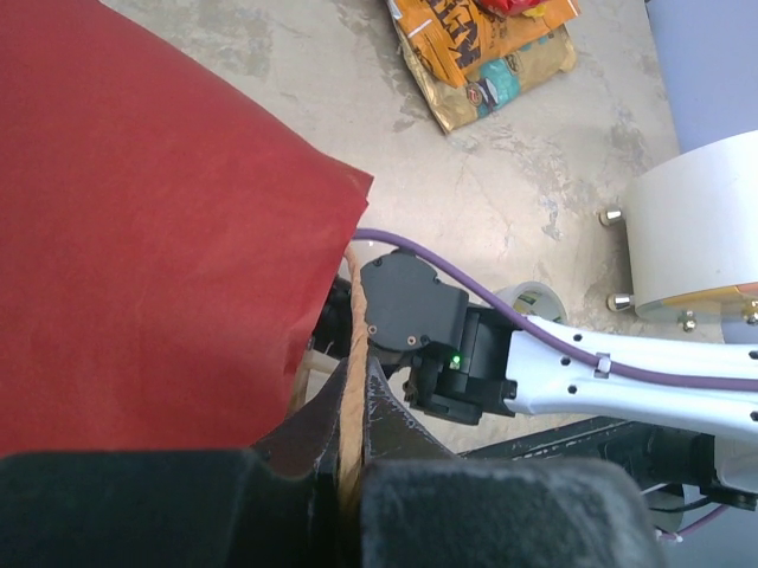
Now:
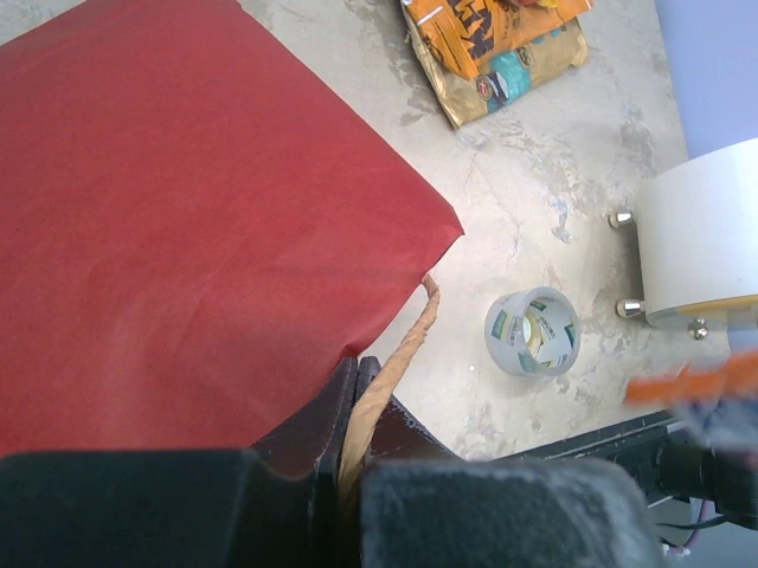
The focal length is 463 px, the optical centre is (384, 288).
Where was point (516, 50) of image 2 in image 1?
[505, 57]
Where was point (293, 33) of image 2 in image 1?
[291, 49]
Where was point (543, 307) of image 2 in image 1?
[532, 301]
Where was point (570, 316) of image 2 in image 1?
[557, 309]
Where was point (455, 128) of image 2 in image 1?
[446, 133]
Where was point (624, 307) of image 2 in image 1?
[615, 301]
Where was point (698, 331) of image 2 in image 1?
[686, 324]
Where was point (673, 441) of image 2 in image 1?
[665, 431]
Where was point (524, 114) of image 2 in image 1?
[514, 118]
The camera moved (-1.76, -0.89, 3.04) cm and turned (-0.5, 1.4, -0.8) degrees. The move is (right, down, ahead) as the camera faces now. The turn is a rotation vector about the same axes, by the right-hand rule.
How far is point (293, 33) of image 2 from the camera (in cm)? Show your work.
Match in image 1: (291, 49)
Lens distortion: small
Without the rotation = (291, 49) rotated by (0.5, -1.4, 0.8) degrees = (282, 41)
Parallax in x = 282 - 293 = -11 px
Pixels from centre = 282 - 384 = -102 px
Depth = (focal length · move right - pixels from centre · move ahead) / parallax = (463 · (-1.76) - (-102) · 3.04) / (-11) = (-814.88 - (-310.08)) / (-11) = -504.8 / (-11) = 45.9 cm
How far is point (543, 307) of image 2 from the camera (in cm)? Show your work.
Match in image 1: (532, 301)
Lens distortion: small
Without the rotation = (532, 301) rotated by (0.5, -1.4, 0.8) degrees = (519, 299)
Parallax in x = 519 - 543 = -24 px
Pixels from centre = 519 - 384 = 135 px
Depth = (focal length · move right - pixels from centre · move ahead) / parallax = (463 · (-1.76) - 135 · 3.04) / (-24) = (-814.88 - 410.4) / (-24) = -1225.28 / (-24) = 51.1 cm
